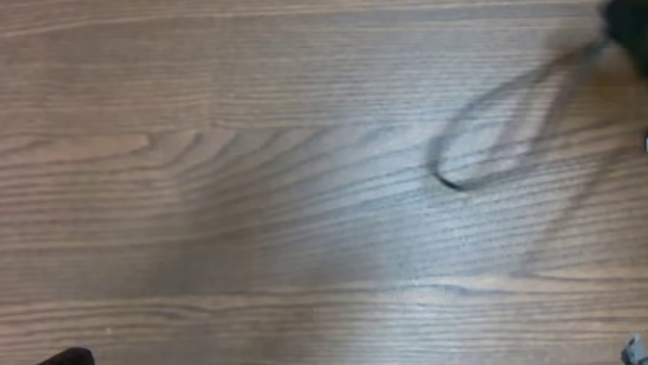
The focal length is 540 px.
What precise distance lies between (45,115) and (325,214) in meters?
0.225

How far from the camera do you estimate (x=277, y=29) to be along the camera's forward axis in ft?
1.403

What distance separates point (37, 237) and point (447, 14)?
357 mm

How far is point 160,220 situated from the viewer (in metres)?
0.420

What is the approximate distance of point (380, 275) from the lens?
1.353ft

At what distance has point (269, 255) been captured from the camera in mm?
416

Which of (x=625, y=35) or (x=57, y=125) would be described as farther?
(x=57, y=125)

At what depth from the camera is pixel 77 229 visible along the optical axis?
42.1 cm

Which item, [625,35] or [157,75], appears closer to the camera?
[625,35]

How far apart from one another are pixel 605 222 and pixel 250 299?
0.283 meters

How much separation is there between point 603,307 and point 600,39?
0.215 meters

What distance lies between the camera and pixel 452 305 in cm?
40.9

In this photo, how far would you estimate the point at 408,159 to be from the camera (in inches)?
16.46

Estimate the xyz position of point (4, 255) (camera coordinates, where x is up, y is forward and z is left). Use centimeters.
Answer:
(-5.5, 42.1, 23.7)

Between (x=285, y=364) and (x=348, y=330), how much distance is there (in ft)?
0.176

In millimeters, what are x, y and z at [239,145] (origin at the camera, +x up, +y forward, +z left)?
(28, 422, 64)

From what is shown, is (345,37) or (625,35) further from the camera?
(345,37)

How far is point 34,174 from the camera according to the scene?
0.424m

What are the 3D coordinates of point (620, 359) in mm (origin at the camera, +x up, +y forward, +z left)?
(-139, 403, -232)

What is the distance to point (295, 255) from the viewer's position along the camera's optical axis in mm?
415

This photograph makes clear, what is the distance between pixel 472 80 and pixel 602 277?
186 mm
